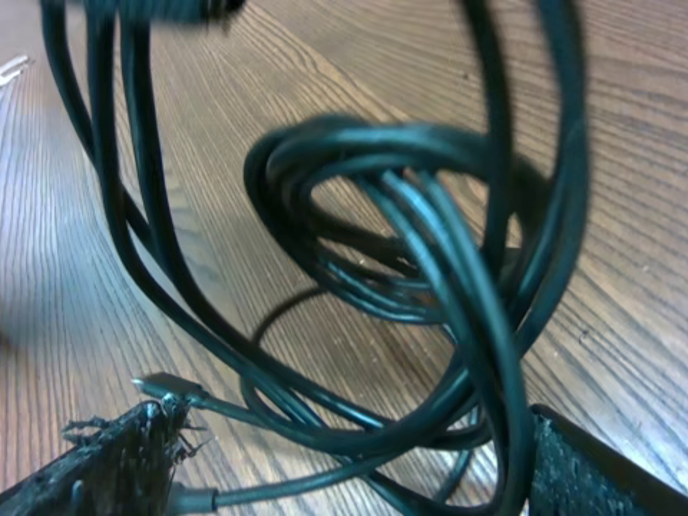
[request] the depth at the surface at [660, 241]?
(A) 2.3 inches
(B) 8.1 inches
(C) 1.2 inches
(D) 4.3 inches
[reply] B
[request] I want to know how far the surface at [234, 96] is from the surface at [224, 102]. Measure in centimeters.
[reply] 1.1 centimeters
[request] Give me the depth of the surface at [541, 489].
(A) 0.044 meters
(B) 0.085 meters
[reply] B
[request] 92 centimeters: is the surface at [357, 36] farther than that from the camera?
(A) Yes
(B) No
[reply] B
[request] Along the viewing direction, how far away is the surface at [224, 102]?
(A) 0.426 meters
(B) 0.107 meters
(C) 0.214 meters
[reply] A
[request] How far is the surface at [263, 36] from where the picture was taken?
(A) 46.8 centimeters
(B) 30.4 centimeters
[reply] A
